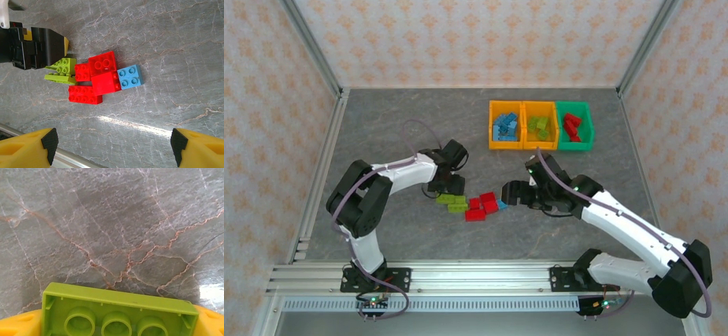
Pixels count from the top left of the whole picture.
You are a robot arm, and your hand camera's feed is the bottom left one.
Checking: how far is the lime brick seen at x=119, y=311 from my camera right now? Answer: About 8.2 centimetres from the camera.
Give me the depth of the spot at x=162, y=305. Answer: It's 7.9 centimetres away.
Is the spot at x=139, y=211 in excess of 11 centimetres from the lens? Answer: no
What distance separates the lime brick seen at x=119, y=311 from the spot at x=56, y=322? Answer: About 2.8 centimetres.
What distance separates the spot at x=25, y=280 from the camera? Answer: Roughly 9.0 centimetres from the viewpoint.
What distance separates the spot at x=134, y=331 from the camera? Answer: Estimated at 8.5 centimetres.
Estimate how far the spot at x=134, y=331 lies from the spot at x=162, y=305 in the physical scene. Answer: approx 1.8 centimetres
